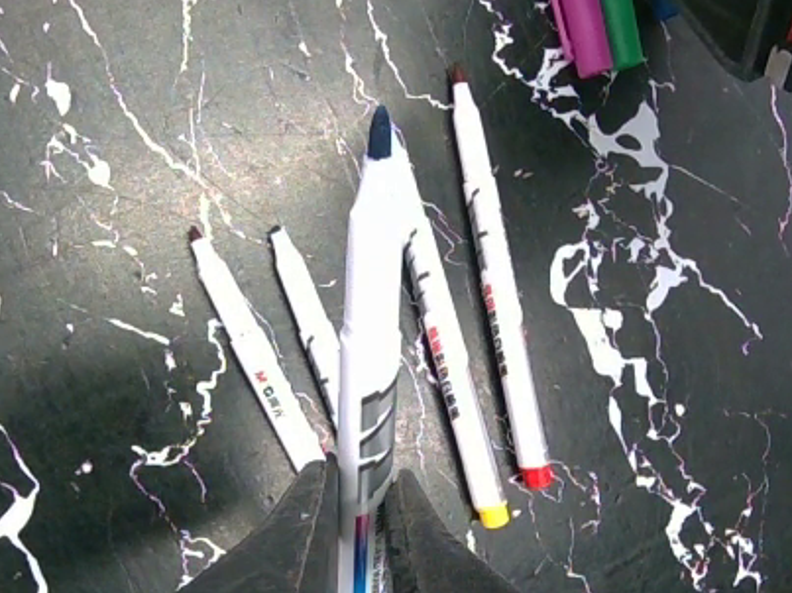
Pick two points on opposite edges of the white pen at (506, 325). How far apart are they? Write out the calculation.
Real size ≈ 13.4 cm
Edges: (455, 65), (538, 487)
Size in the image = √((538 - 455)² + (487 - 65)²) = 430 px
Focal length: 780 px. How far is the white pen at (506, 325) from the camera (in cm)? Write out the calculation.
Depth = focal length × real size / size in the image = 780 × 13.4 / 430 = 24.3 cm
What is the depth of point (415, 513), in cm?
11.5
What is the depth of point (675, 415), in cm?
27.3
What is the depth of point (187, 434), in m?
0.223
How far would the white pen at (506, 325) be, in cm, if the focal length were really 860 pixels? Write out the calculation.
Depth = focal length × real size / size in the image = 860 × 13.4 / 430 = 26.8 cm
